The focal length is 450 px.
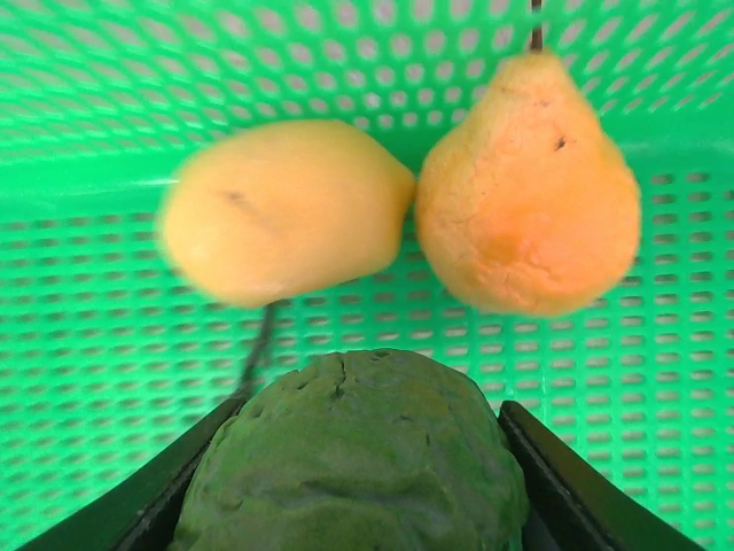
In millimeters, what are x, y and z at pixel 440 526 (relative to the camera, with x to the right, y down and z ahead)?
(11, 35, 62)

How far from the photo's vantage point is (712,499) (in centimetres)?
15.5

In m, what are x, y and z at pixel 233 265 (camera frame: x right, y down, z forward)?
(-0.033, -0.002, 0.113)

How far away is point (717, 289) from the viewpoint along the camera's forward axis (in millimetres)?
150

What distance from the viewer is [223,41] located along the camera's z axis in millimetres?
91

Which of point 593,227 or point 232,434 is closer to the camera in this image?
point 232,434

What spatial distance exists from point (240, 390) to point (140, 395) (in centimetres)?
3.7

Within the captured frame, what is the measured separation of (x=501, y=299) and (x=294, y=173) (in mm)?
57

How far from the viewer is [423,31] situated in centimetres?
9.2

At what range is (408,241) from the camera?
0.500ft

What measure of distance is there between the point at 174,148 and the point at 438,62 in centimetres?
8.3

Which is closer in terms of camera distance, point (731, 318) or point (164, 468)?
point (164, 468)

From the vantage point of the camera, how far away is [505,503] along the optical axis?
7.1 centimetres

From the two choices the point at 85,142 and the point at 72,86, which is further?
the point at 85,142

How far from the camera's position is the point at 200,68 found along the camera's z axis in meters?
0.100

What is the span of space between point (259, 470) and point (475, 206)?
68 millimetres

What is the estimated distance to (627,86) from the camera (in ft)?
0.391

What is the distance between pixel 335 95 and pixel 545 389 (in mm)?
117

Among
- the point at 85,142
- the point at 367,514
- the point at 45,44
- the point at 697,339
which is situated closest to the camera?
the point at 367,514

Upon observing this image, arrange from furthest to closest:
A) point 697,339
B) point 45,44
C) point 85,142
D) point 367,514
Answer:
point 697,339
point 85,142
point 45,44
point 367,514

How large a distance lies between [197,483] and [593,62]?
0.121m

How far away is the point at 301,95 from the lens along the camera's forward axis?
4.47 inches

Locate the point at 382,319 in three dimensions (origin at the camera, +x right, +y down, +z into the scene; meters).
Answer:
(0.006, 0.016, 0.155)
